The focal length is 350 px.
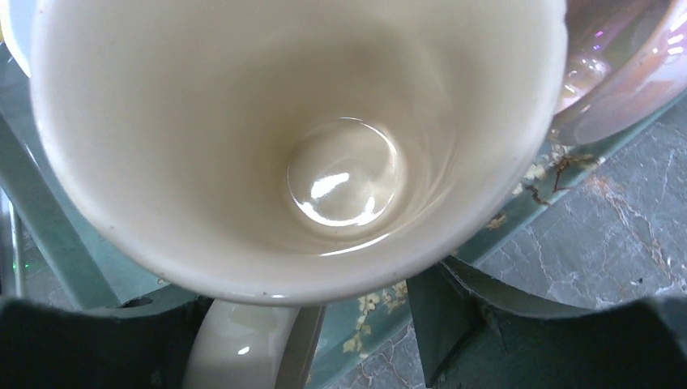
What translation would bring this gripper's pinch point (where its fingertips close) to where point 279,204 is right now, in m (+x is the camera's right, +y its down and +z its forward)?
(-0.026, -0.013, 0.004)

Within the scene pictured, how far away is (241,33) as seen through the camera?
4.14 inches

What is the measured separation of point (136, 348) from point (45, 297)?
0.21 m

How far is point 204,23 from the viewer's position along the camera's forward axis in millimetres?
94

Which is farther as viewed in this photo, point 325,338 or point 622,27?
point 325,338

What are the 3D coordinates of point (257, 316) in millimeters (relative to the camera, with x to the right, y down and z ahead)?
(-18, 26, 75)

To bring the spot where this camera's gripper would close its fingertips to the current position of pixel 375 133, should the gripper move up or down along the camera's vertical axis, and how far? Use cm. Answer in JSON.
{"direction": "up", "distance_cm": 4.6}

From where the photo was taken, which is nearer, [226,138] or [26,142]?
[226,138]

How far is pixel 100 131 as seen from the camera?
0.218 ft

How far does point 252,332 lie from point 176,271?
0.03 metres

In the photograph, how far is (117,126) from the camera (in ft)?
0.23

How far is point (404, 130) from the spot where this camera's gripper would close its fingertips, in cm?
5.3

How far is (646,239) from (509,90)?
180 millimetres

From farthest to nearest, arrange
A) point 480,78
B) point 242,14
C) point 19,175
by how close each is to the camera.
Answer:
point 19,175
point 242,14
point 480,78

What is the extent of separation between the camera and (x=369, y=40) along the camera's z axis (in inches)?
4.67

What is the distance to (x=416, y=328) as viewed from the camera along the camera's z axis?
0.408 ft

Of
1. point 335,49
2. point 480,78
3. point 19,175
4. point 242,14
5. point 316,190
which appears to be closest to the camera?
point 480,78

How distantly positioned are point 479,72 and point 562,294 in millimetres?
154

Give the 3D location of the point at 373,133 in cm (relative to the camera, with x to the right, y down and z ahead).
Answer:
(1.5, -2.9, 16.6)

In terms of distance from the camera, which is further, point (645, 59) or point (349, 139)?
point (349, 139)

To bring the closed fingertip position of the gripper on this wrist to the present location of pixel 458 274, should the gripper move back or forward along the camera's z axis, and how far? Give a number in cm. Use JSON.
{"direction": "back", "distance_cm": 5.7}

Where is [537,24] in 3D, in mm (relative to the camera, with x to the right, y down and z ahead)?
(34, -30, 61)

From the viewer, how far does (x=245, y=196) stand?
0.12 m

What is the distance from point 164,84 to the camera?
87mm

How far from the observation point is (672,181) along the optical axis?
0.19 m

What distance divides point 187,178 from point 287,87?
0.06 metres

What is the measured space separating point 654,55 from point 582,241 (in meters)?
0.12
